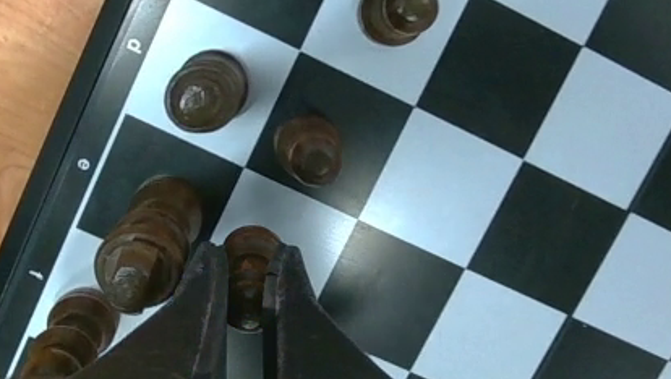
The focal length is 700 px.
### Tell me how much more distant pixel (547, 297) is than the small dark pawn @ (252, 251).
Approx. 5.3 centimetres

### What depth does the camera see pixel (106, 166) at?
Approx. 16.7 centimetres

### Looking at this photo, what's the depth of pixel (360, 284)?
Approx. 18.2 centimetres

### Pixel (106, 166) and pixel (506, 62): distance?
Approx. 10.2 centimetres

